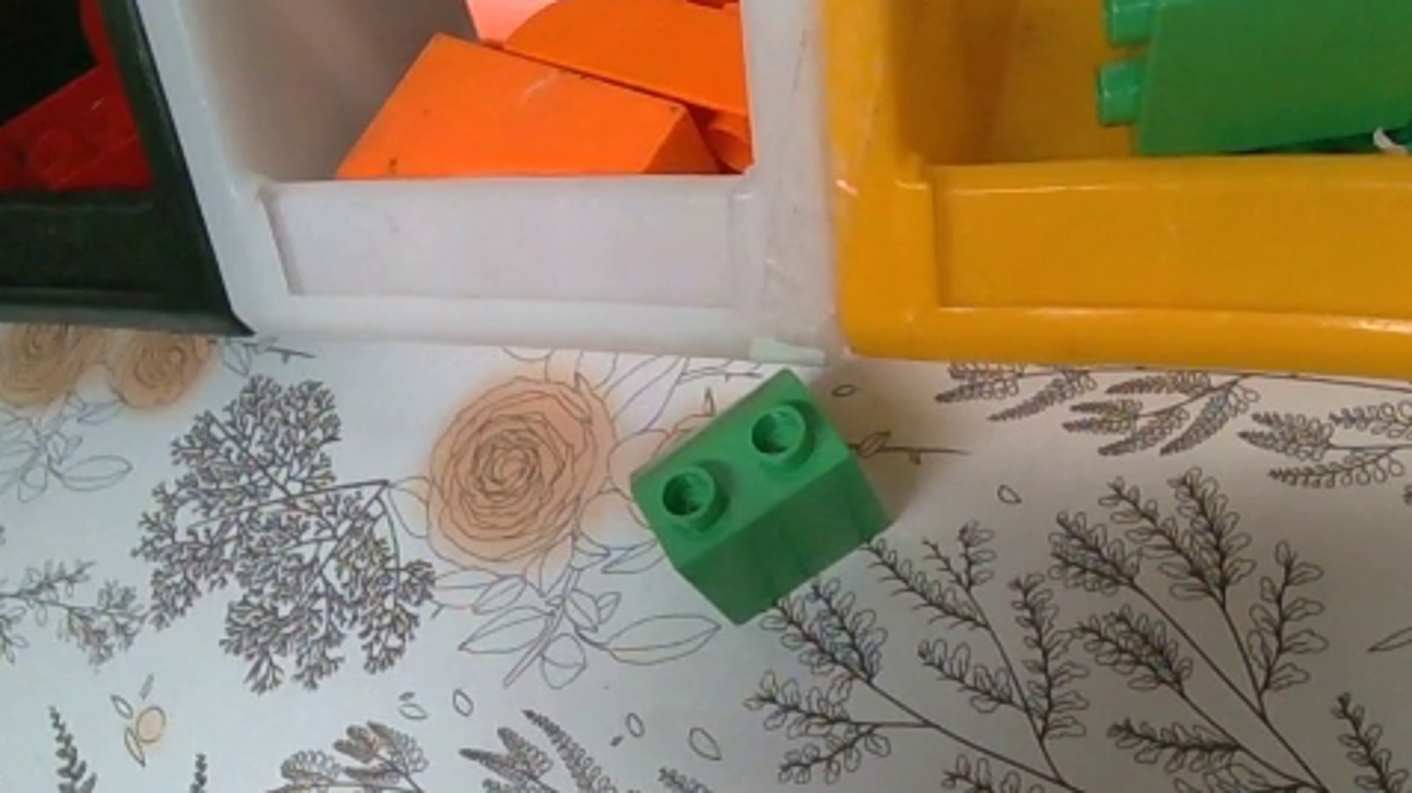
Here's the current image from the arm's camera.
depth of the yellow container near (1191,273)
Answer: 15.3 cm
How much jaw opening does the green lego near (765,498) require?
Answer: 3.2 cm
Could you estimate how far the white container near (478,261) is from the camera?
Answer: 19.7 cm
